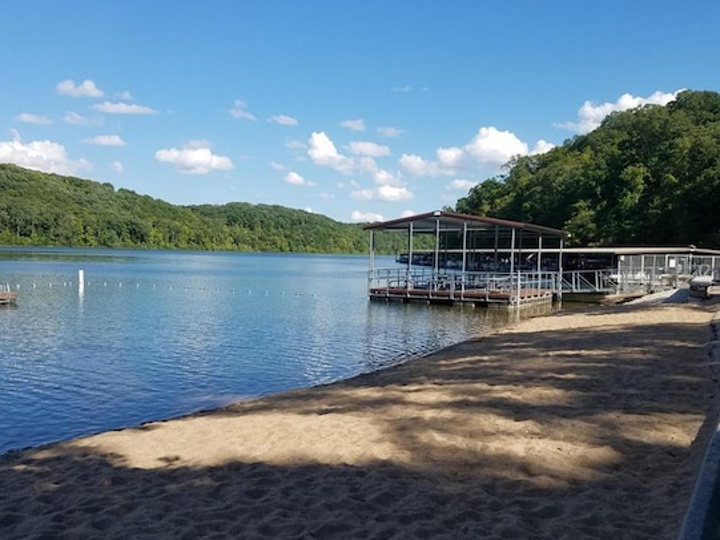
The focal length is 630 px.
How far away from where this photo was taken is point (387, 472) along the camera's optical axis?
5.70 meters

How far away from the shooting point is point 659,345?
12572mm

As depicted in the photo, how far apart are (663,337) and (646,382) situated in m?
5.46

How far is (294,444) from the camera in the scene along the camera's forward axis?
696 centimetres

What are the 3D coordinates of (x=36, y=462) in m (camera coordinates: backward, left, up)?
(-7.08, 3.68, -2.19)

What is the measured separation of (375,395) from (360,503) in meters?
4.87

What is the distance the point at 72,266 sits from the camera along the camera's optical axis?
205 feet

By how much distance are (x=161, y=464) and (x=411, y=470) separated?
2683mm

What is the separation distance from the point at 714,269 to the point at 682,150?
33862mm

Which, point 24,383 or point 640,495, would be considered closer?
point 640,495

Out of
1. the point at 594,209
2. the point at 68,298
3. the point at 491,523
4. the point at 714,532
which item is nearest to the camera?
the point at 714,532

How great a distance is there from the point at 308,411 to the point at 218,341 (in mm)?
10510

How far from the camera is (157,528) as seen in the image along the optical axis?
460 cm

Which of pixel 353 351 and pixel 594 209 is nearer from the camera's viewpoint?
pixel 353 351

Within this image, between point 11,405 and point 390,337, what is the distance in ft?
39.5

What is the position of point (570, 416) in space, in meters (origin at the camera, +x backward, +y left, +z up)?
(-7.25, -2.41, -1.69)

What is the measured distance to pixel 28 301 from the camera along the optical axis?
95.9ft

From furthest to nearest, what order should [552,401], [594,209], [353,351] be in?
1. [594,209]
2. [353,351]
3. [552,401]

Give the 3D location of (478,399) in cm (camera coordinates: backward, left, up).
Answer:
(-858, -161, -177)

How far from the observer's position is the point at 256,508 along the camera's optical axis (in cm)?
497

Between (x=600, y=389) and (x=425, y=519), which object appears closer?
(x=425, y=519)

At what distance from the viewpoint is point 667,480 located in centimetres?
504

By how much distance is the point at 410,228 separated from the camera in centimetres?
3552
